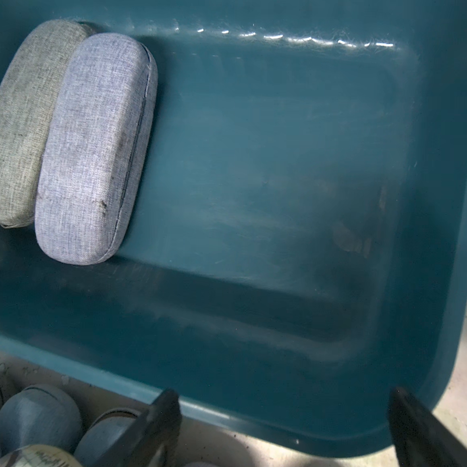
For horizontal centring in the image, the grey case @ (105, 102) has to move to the right.
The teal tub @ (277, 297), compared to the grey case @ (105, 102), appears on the right side in the image.
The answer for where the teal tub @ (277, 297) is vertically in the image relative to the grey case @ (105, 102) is down.
